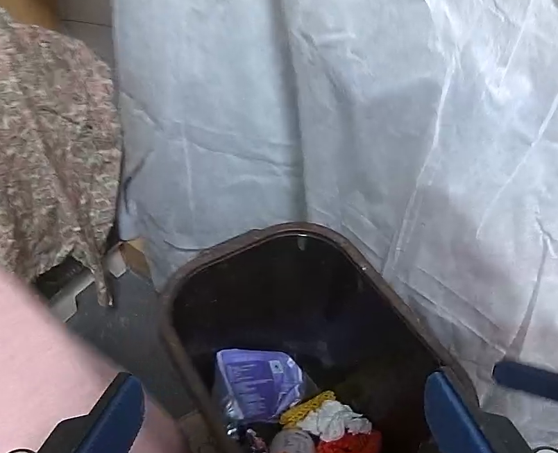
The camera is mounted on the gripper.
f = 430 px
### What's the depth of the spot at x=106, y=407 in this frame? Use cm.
8.9 cm

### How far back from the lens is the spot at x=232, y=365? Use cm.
52.4 cm

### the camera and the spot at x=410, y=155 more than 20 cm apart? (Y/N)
Y

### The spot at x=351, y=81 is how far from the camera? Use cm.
34.7 cm

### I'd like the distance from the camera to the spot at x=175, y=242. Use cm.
63.8 cm

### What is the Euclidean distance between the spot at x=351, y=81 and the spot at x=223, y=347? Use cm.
35.7 cm

